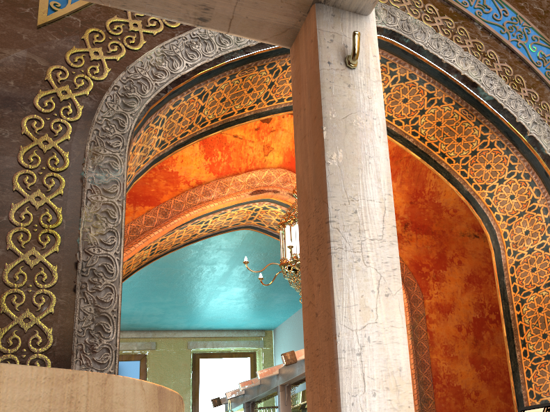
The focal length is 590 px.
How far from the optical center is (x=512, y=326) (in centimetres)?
542

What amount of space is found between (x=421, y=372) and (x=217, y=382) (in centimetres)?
806

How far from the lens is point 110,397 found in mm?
527

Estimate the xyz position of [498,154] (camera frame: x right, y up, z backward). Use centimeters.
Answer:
(207, 51, -539)

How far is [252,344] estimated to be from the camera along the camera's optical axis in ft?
48.7

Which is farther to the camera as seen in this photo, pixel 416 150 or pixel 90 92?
pixel 416 150

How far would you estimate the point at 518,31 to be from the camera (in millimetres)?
5616

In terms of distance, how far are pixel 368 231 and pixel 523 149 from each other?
4018 mm

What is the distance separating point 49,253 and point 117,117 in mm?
906

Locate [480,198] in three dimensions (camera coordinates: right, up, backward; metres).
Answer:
(2.07, 0.10, -5.87)

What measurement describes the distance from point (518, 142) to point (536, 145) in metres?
0.17

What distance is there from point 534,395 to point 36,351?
406cm

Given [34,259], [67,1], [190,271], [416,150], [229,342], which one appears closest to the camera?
[34,259]

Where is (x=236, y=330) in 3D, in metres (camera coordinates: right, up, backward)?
(-0.91, -3.06, -14.89)

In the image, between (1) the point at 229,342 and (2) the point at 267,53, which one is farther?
(1) the point at 229,342

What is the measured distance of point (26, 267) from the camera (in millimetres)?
3503

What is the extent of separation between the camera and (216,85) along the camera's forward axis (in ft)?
15.3

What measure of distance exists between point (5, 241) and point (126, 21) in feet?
5.39

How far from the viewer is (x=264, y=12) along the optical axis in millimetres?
2018

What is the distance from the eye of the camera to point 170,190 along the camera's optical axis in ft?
24.4

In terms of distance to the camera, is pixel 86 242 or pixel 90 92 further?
pixel 90 92

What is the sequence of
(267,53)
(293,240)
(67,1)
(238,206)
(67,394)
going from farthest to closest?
(238,206) > (293,240) > (267,53) > (67,1) > (67,394)

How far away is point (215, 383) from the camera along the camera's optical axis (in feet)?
47.4
